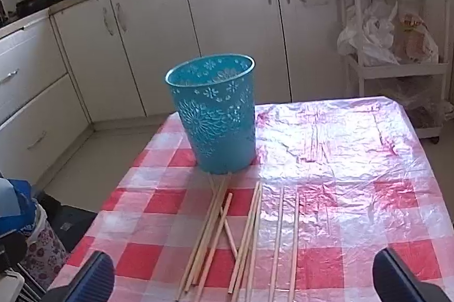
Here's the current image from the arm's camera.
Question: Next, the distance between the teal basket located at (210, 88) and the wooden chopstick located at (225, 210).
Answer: ~6.4 inches

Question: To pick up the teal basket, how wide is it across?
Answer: ~4.3 inches

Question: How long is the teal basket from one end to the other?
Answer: ~7.7 inches

